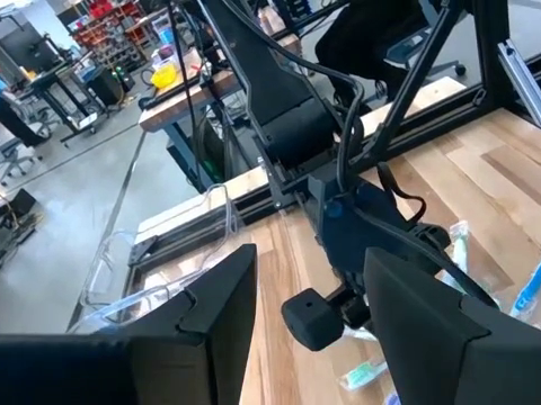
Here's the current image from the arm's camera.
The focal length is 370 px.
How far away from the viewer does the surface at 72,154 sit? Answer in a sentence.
The camera sees the surface at 72,154 at a depth of 492 cm.
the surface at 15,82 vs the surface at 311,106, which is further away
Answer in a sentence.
Looking at the surface at 15,82 and the surface at 311,106, the one further back is the surface at 15,82.
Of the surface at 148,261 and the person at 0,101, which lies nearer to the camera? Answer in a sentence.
Between the surface at 148,261 and the person at 0,101, the one more in the foreground is the surface at 148,261.
